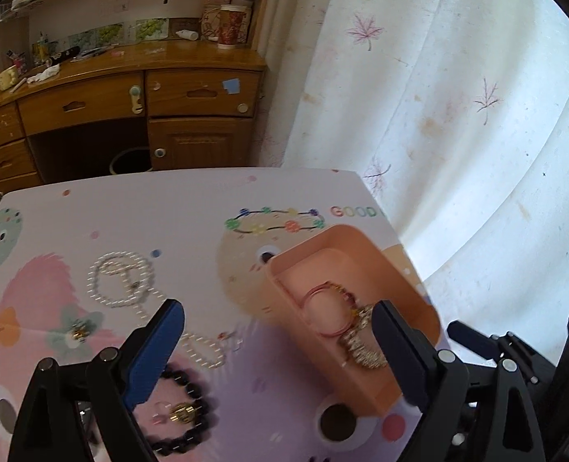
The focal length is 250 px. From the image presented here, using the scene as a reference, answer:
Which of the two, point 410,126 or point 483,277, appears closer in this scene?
point 483,277

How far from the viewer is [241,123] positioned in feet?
2.417

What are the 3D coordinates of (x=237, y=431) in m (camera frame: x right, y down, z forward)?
(-0.038, 0.172, 0.163)

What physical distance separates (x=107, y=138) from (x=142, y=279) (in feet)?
2.211

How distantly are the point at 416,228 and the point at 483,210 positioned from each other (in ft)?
0.361

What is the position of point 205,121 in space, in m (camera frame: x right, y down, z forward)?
(-0.241, -0.339, 0.696)

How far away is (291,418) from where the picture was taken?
7.12 inches

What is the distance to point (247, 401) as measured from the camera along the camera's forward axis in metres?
0.184

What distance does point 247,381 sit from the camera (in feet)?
0.641

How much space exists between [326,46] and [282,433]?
507 millimetres

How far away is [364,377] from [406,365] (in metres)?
0.176

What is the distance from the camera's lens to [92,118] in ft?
1.794

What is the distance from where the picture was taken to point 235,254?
27.9cm

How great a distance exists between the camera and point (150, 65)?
1.641 feet

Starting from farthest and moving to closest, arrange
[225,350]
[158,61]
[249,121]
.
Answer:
[249,121] → [158,61] → [225,350]

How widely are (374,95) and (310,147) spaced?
0.528 feet

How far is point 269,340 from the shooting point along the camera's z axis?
0.743 ft

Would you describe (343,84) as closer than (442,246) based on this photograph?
No

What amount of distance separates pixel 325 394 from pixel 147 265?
22.5 centimetres

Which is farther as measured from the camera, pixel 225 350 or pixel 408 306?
pixel 408 306

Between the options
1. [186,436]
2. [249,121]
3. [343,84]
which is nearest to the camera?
[186,436]

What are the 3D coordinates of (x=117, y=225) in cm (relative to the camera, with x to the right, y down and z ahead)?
(-20.5, -0.8, 26.1)

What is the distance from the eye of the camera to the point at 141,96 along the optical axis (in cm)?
56.1
